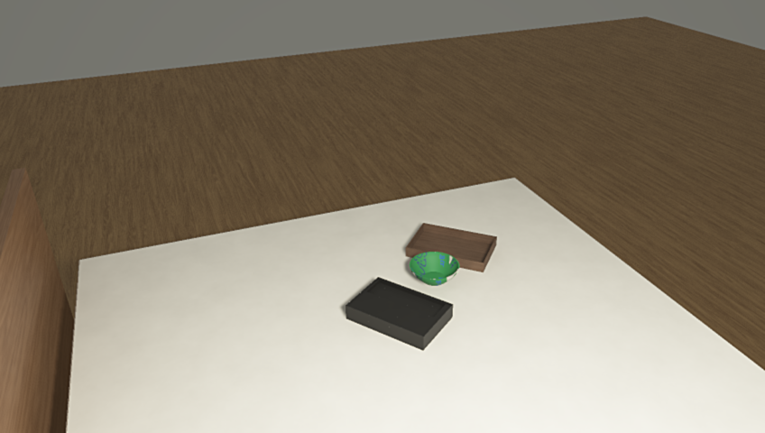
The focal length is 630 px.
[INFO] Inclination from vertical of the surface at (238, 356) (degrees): 90°
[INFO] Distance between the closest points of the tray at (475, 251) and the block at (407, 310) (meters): 0.110 meters
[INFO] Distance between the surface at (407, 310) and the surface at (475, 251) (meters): 0.241 meters
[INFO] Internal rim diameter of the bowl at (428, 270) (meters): 0.080 meters
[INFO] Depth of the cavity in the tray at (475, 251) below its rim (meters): 0.017 meters
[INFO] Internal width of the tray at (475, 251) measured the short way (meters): 0.091 meters
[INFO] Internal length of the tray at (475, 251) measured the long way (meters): 0.138 meters
